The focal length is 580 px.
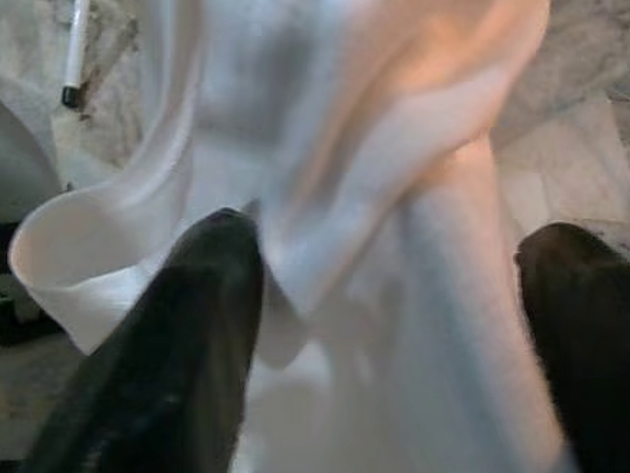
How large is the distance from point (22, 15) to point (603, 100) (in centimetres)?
116.0

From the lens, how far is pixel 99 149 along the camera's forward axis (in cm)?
99.4

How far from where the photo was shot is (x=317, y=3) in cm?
7.0

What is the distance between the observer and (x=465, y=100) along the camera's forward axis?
7.4 cm

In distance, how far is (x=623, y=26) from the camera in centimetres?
133.4

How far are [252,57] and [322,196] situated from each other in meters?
0.022

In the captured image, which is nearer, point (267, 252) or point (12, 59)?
point (267, 252)

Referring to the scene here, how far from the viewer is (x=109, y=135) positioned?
3.306ft

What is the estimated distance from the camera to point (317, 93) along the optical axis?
2.96 inches

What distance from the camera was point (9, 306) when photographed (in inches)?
34.14

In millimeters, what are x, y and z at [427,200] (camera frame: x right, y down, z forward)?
(14, -4, 73)

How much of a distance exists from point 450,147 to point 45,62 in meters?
1.125

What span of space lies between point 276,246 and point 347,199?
0.015 meters

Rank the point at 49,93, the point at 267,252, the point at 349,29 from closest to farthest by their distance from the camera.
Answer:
the point at 349,29 → the point at 267,252 → the point at 49,93

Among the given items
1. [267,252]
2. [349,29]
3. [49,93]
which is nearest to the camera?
[349,29]

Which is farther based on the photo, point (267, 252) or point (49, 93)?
point (49, 93)

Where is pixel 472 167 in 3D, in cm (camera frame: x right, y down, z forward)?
(2.1, -0.9, 7.6)

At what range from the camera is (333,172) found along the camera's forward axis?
0.260 feet

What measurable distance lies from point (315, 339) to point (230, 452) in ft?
0.084

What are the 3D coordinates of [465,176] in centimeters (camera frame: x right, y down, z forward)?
(1.9, -0.8, 7.4)

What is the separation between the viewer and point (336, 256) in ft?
0.270

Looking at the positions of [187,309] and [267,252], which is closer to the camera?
[187,309]
